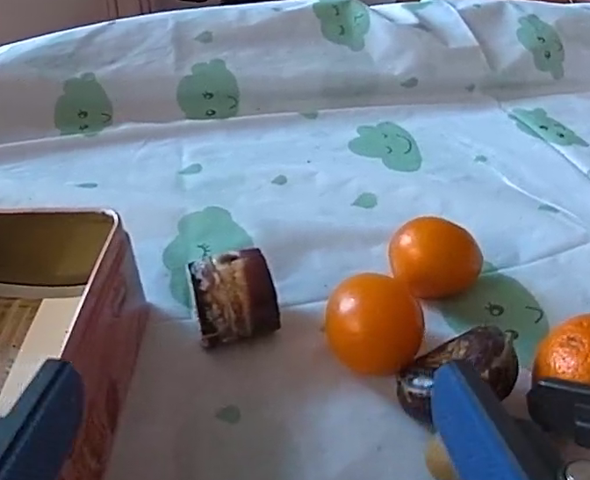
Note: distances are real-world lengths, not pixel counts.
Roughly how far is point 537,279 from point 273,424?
136 millimetres

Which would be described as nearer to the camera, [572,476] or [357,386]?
[572,476]

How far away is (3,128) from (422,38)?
323mm

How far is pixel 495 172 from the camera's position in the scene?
301mm

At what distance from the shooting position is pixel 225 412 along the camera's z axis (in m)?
0.179

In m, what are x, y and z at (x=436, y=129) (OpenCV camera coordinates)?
(0.096, -0.074, 0.349)

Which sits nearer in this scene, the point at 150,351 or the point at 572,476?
the point at 572,476

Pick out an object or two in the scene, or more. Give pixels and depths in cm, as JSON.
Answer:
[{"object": "open tin", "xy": [96, 318], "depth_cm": 16.1}]

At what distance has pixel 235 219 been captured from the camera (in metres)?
0.266

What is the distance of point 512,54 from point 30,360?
0.403 meters

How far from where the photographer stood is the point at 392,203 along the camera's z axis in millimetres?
278

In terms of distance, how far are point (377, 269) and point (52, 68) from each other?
0.281 m

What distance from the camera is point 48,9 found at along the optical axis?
1.674 m

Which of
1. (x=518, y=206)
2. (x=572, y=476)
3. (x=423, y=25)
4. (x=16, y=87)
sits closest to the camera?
(x=572, y=476)

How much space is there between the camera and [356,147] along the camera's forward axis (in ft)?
1.090

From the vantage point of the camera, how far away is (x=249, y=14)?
0.388m

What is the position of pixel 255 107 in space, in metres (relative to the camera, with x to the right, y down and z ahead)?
(-0.028, -0.093, 0.371)

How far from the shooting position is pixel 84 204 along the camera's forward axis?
277 millimetres
